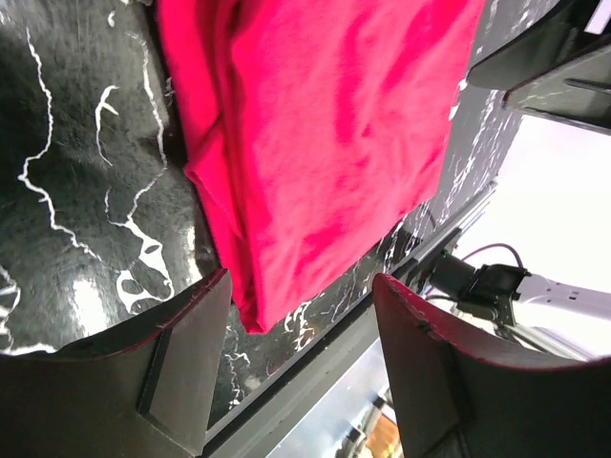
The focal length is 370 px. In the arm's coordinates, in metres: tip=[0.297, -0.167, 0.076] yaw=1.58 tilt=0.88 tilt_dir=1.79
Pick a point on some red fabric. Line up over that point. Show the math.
Red fabric: pixel (315, 102)
Spot straight below the gripper: (213, 223)
Error right in the image ≈ 0.049 m
Error up in the image ≈ 0.049 m
Image right, in the arm's axes = (cos(yaw), sin(yaw)) = (cos(1.58), sin(1.58)) = (-0.009, 1.000)
Image up, in the arm's axes = (-sin(yaw), cos(yaw)) = (-1.000, -0.009)
Move = error right × image right + error up × image up = 0.049 × (-0.009, 1.000) + 0.049 × (-1.000, -0.009) = (-0.049, 0.049) m
Target = tip + move = (0.297, -0.167) + (-0.049, 0.049) = (0.248, -0.118) m
Distance to move = √((-0.049)² + 0.049²) = 0.069 m
Lined up already (within 0.02 m)? 0.069 ≥ 0.02, so no
